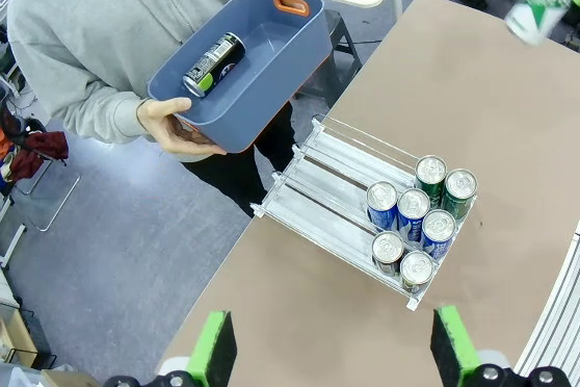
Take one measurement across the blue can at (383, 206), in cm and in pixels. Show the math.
True size: about 4.4 cm
Opposite edges: (368, 206), (396, 206)
Size in pixels = 396 - 368 = 28 px
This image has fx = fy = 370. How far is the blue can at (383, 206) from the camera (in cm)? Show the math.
Distance from the camera = focal length * true size / size in pixels = 370 * 4.4 / 28 = 58.1 cm
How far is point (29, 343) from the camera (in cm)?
150.9
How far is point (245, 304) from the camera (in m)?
0.706
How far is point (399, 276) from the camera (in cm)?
64.4
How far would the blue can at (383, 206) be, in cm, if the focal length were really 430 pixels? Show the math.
Distance from the camera = focal length * true size / size in pixels = 430 * 4.4 / 28 = 67.6 cm
